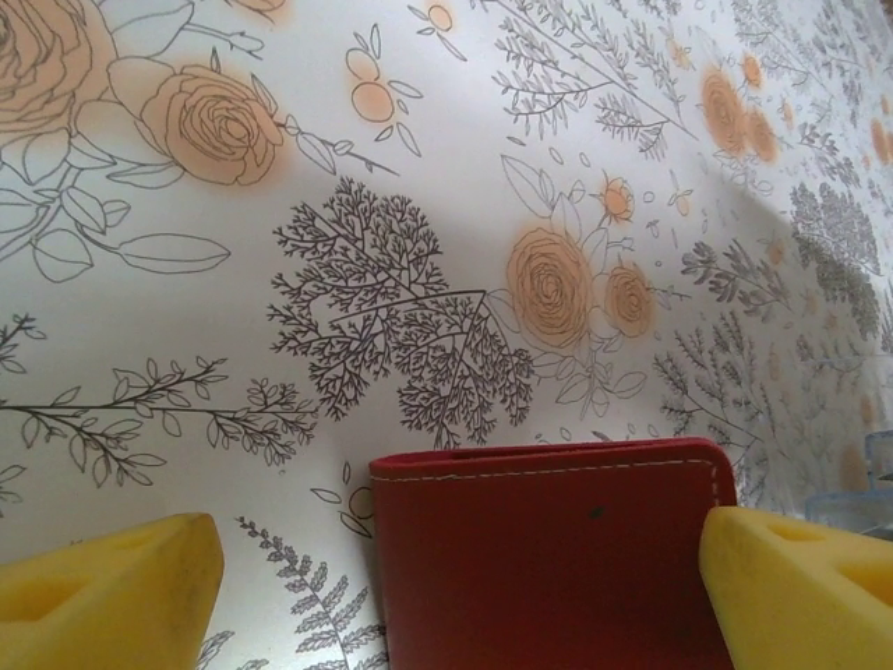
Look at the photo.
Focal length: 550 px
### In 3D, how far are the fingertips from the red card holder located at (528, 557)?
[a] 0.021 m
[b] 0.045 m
[a] 0.021 m

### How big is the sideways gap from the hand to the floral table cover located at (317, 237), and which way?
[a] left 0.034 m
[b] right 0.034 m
[a] left 0.034 m

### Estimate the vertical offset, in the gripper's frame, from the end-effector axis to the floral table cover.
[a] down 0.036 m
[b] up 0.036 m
[b] up 0.036 m

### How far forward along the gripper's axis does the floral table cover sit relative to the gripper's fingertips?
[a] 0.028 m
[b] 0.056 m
[b] 0.056 m

